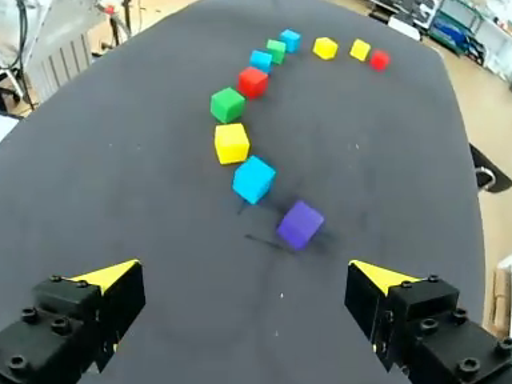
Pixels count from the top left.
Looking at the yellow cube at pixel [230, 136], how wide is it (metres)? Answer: 0.036 m
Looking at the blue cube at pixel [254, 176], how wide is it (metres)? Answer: 0.042 m
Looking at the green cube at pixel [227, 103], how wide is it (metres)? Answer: 0.042 m
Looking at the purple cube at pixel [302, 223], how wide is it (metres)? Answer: 0.029 m
